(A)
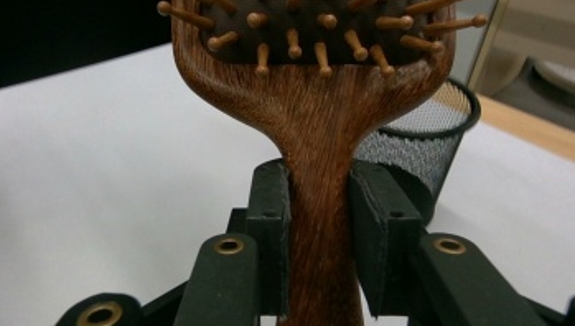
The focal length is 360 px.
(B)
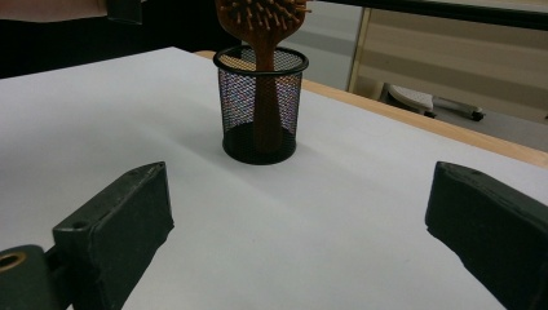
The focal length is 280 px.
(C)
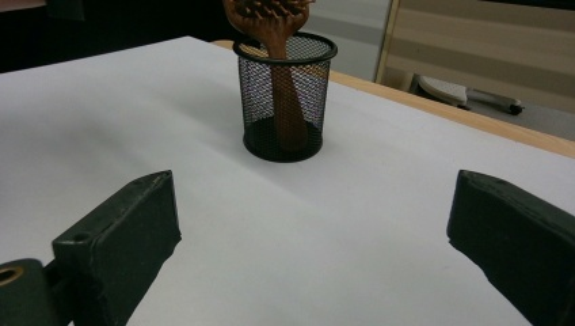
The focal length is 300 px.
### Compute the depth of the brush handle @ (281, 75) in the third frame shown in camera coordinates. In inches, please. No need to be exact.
The brush handle @ (281, 75) in the third frame shown sits about 9 inches away.

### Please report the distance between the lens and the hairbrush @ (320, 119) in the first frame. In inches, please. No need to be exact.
Roughly 3 inches.

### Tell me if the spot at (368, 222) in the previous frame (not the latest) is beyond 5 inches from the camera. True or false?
true

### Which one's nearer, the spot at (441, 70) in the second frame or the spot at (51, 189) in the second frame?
It looks like the spot at (51, 189) in the second frame is nearer.

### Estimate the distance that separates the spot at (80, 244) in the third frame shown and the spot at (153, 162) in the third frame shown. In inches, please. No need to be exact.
The distance is about 9 inches.

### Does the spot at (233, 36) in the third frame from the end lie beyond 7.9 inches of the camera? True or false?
false

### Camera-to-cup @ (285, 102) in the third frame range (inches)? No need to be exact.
Roughly 10 inches from the viewpoint.

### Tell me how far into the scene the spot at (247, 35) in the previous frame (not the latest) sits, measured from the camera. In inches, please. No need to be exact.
It's 10 inches away.

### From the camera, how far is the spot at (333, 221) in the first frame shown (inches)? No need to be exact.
Depth: 3 inches.

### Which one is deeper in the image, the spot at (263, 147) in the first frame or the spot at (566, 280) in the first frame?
Farther: the spot at (263, 147) in the first frame

